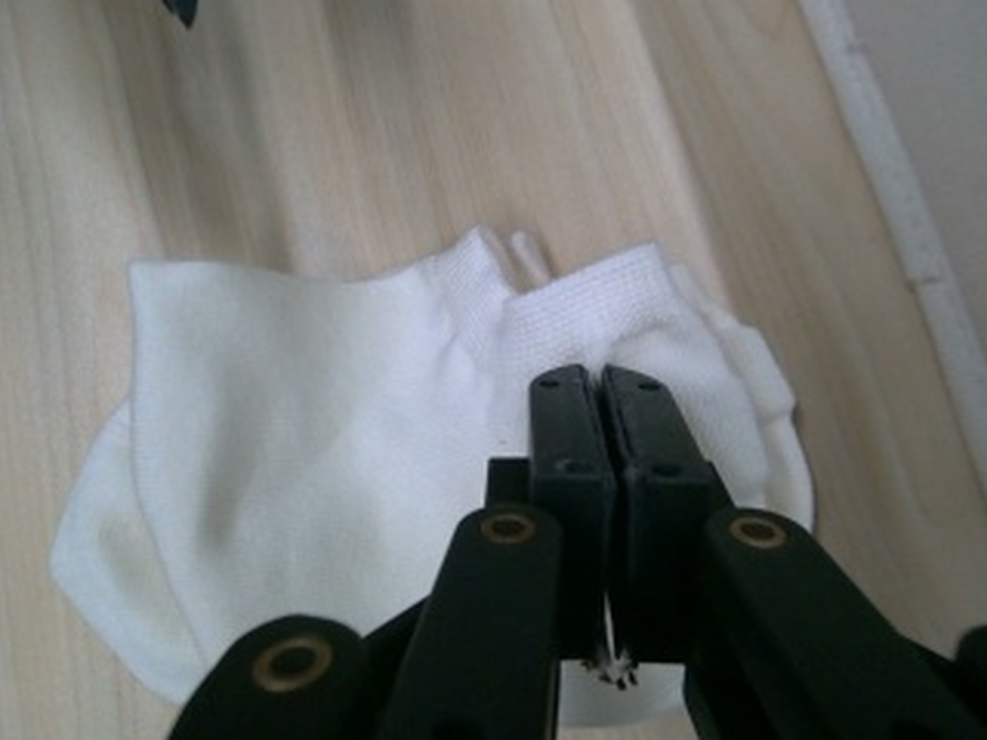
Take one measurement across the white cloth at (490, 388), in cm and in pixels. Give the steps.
Real size ~ 15.0 cm
Endpoints: (67, 507), (733, 320)
Apparent size = sqrt((733 - 67)**2 + (507 - 320)**2) = 692 px
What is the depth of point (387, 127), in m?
0.158
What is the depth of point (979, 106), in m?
0.117
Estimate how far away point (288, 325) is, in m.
0.116
